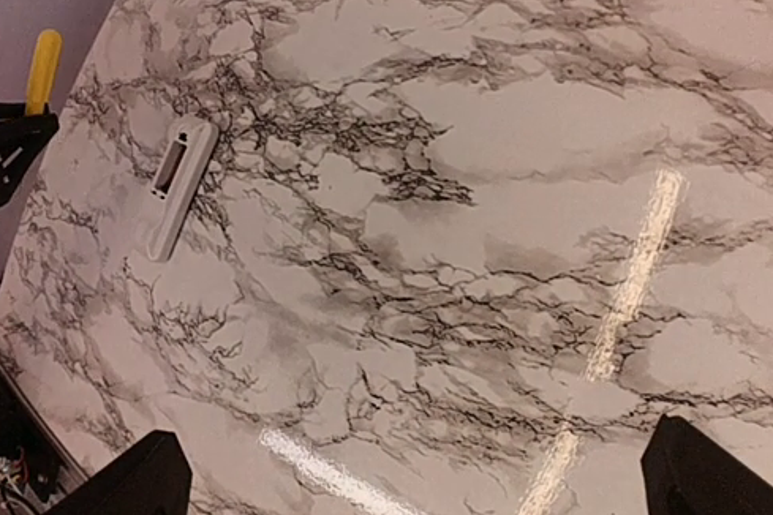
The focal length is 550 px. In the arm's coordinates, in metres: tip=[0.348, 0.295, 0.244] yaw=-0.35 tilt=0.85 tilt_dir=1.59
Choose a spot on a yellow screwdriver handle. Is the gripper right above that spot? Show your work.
Yellow screwdriver handle: at (48, 43)
Going straight down, the gripper lands at: (563, 387)
Error right in the image ~ -0.310 m
Error up in the image ~ 0.226 m
Image right, in the arm's axes = (cos(yaw), sin(yaw)) = (cos(-0.35), sin(-0.35)) = (0.939, -0.343)
Image up, in the arm's axes = (-sin(yaw), cos(yaw)) = (0.343, 0.939)
Move = error right * image right + error up * image up = -0.310 * (0.939, -0.343) + 0.226 * (0.343, 0.939) = (-0.214, 0.319) m
Target = tip + move = (0.348, 0.295) + (-0.214, 0.319) = (0.134, 0.614) m
Length of the move = sqrt((-0.214)**2 + 0.319**2) = 0.384 m
Lined up (within 0.02 m)? 0.384 >= 0.02, so no
